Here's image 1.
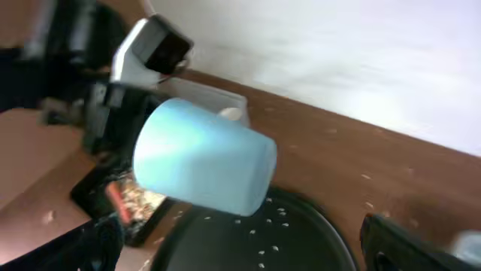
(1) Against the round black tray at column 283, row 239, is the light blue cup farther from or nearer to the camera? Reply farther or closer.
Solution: Closer.
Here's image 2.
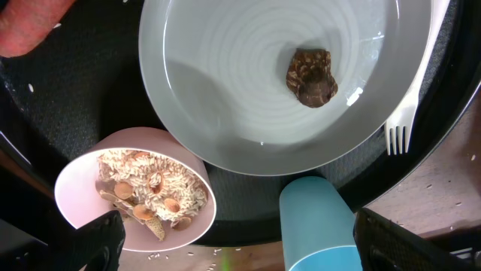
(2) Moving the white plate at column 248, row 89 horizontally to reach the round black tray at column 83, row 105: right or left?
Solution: Left.
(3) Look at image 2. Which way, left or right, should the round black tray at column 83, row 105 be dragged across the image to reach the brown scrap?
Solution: Right.
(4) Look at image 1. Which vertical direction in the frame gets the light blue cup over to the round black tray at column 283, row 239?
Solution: Down.
